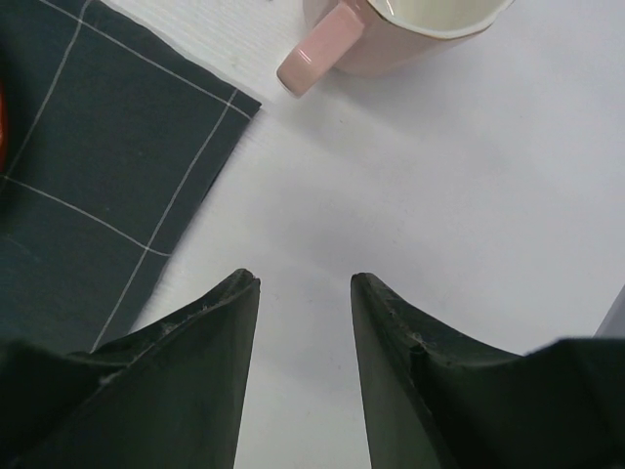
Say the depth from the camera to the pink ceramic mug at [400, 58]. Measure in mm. 176 mm
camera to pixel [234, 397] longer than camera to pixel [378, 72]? no
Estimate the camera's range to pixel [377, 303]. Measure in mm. 104 mm
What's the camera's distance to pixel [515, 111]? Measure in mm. 282 mm
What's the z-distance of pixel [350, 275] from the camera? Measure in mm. 276 mm
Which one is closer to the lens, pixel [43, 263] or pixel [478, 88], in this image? pixel [43, 263]
